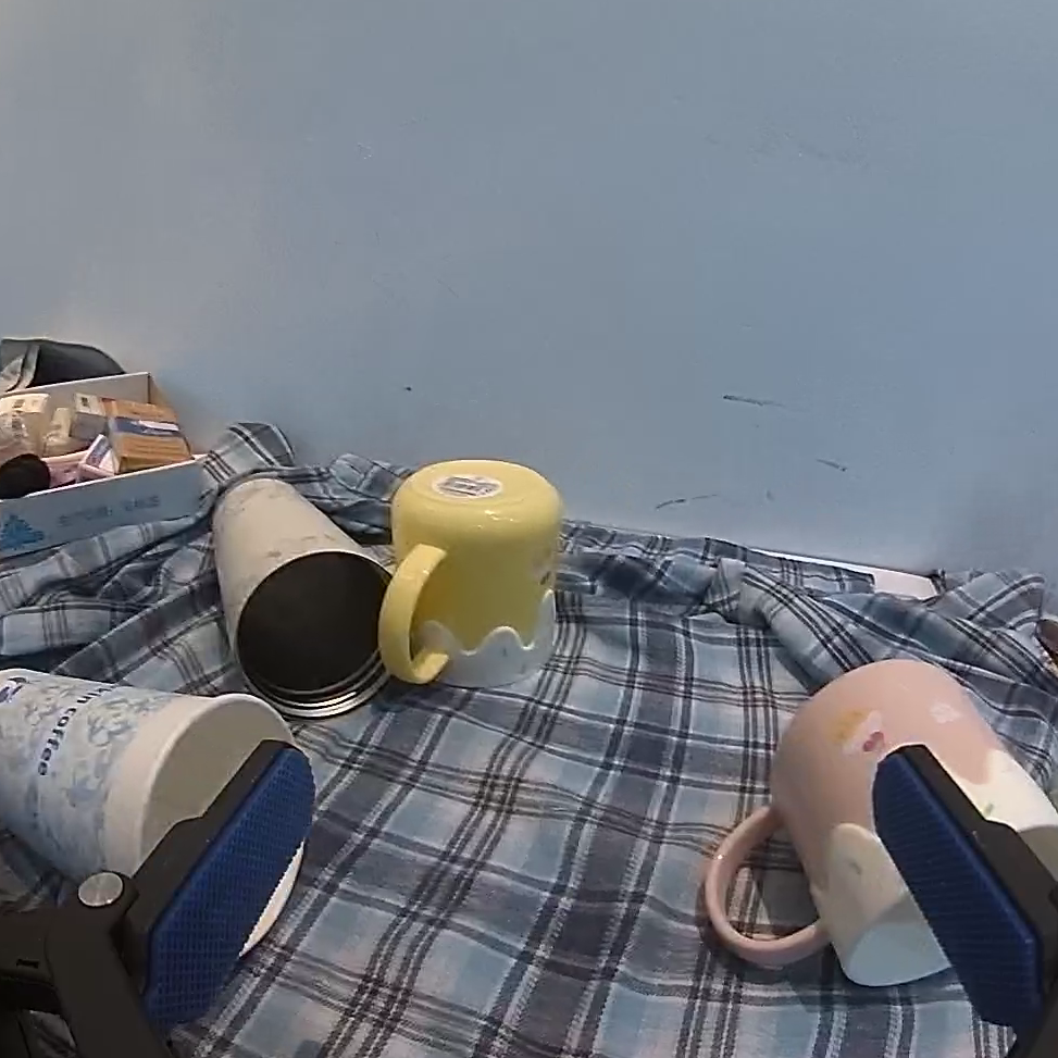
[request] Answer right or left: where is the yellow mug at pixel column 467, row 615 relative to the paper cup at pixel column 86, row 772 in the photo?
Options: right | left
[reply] right
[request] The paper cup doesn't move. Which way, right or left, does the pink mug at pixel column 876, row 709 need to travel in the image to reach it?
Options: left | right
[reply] left
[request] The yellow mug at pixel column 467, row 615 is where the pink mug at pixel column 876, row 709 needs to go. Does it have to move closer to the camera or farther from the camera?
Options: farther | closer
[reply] farther
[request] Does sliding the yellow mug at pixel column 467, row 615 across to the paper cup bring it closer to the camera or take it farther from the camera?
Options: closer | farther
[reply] closer
